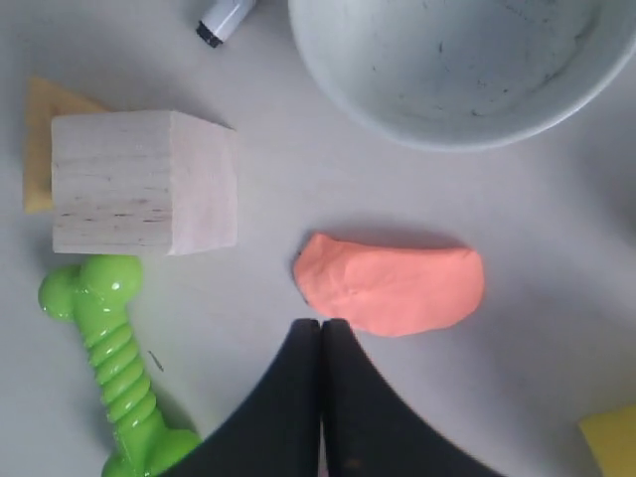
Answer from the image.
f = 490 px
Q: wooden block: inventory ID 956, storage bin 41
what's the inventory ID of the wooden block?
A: The wooden block's inventory ID is 956.
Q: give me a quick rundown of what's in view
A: A pale surface holds several loose items, including a whitish bowl, a pale wooden block, a flat coral-pink piece and a bright green bone-shaped object. A tan piece sits partly behind the block, and a yellow item is cut off at the edge. Dark gripper jaws come in from the bottom.
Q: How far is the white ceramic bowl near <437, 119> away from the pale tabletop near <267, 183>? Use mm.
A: 93 millimeters or so.
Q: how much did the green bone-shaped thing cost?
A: I can't tell its price from a photo.
